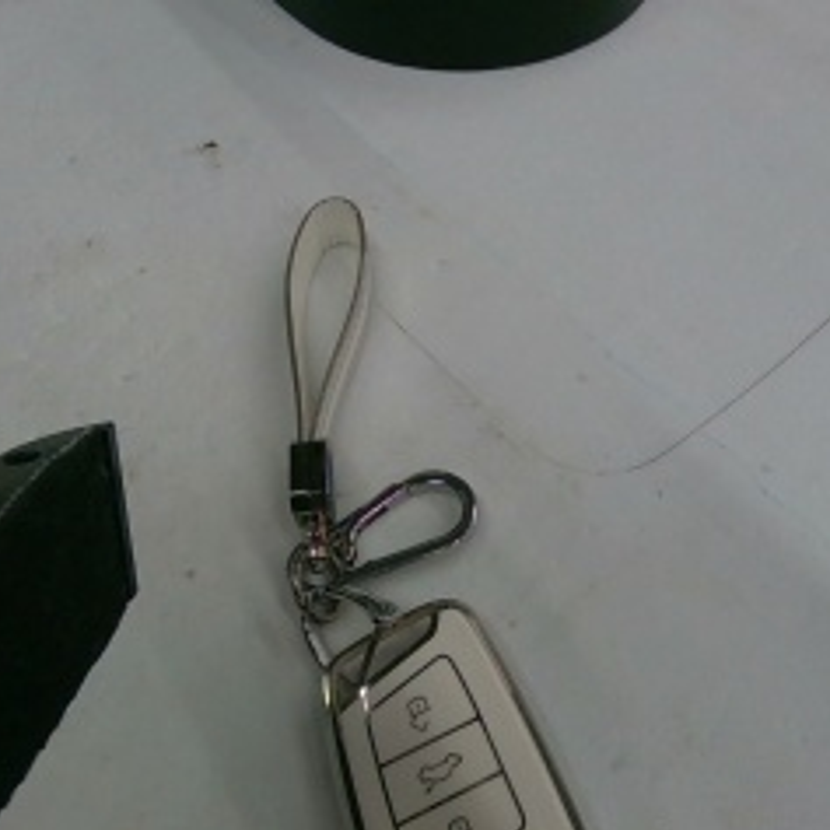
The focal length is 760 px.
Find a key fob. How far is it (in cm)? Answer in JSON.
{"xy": [446, 761], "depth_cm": 14.0}
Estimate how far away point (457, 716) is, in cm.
14.4
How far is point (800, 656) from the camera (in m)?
0.16
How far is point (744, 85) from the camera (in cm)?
25.0
